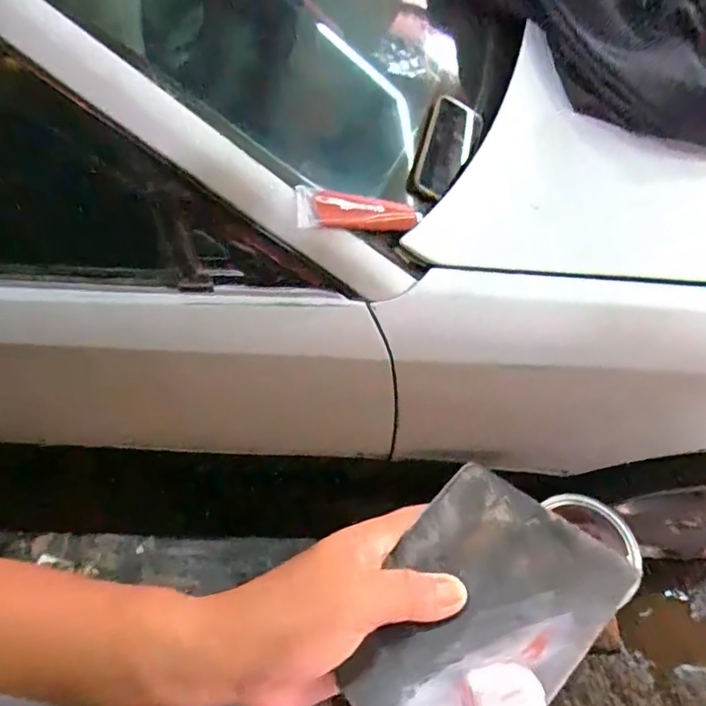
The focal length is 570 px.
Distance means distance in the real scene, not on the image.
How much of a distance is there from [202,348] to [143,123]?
0.30 meters

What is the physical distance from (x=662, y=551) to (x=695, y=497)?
399mm

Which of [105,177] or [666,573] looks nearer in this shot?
[105,177]

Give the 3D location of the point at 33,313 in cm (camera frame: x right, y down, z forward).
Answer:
(-44.9, -5.6, 79.9)

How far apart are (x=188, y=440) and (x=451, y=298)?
603 millimetres

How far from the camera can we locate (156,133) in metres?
0.68

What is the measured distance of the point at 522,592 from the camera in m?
0.28

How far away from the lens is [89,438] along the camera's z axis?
1.10 meters

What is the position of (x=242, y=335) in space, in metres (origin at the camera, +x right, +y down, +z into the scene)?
(-0.156, -0.025, 0.804)

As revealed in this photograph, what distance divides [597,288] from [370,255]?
301 millimetres

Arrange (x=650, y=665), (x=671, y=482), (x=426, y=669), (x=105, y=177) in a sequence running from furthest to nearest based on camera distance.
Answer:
(x=650, y=665)
(x=671, y=482)
(x=105, y=177)
(x=426, y=669)

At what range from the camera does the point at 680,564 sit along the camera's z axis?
134.9 centimetres

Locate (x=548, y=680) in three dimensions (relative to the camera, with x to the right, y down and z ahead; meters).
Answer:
(0.090, 0.151, 0.261)

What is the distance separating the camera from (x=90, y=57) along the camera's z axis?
0.65 metres

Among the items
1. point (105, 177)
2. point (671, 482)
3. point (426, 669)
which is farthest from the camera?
point (671, 482)

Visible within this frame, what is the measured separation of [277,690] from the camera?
27.0cm

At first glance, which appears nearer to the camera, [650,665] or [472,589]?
[472,589]

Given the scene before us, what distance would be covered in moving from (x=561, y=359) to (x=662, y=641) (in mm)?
963

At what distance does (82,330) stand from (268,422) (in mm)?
334

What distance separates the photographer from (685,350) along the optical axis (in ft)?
2.47

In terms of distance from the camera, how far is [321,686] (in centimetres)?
27.2

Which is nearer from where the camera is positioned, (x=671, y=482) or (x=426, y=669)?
(x=426, y=669)

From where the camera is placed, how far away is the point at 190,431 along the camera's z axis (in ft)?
3.50
